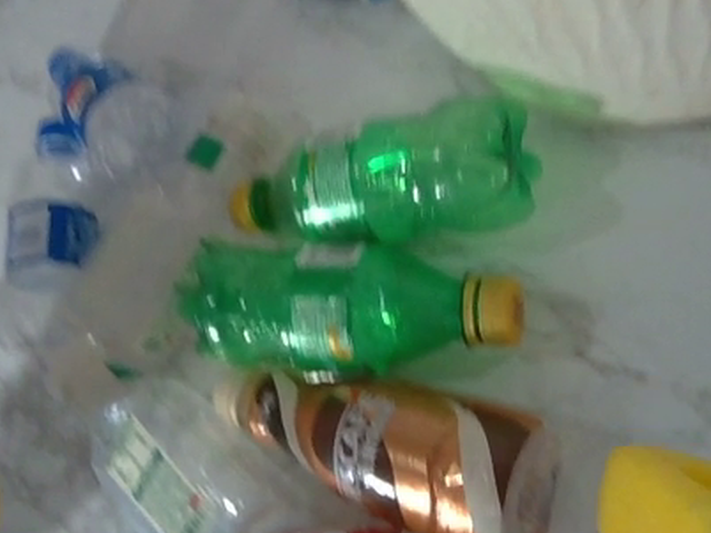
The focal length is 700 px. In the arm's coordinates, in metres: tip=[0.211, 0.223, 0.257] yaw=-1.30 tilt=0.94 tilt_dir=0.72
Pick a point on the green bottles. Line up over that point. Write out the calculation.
Green bottles: at (347, 303)
Where the gripper would land: (601, 489)
Error right in the image ~ -0.081 m
Error up in the image ~ 0.074 m
Image right, in the arm's axes = (cos(yaw), sin(yaw)) = (cos(-1.30), sin(-1.30)) = (0.267, -0.964)
Image up, in the arm's axes = (-sin(yaw), cos(yaw)) = (0.964, 0.267)
Move = error right * image right + error up * image up = -0.081 * (0.267, -0.964) + 0.074 * (0.964, 0.267) = (0.050, 0.098) m
Target = tip + move = (0.211, 0.223) + (0.050, 0.098) = (0.261, 0.321) m
Distance to move = sqrt(0.050**2 + 0.098**2) = 0.110 m
Lined up to begin with (within 0.02 m)? 0.110 >= 0.02, so no
